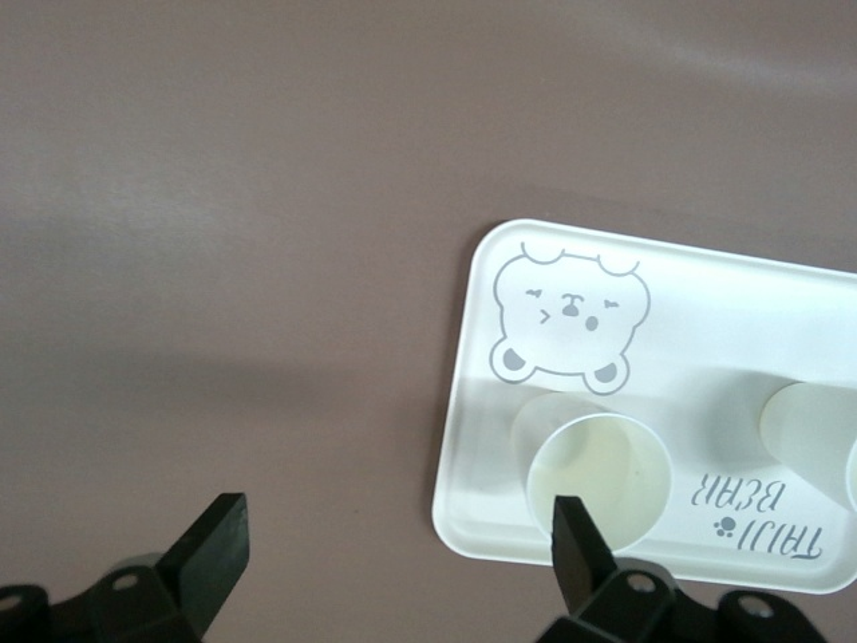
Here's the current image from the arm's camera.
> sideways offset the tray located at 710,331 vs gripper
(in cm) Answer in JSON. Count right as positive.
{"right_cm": 19.4}
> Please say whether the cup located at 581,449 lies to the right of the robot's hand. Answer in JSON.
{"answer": true}
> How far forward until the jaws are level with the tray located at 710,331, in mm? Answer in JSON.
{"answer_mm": 183}
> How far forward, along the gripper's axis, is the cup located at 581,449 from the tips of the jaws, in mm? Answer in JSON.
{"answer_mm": 177}
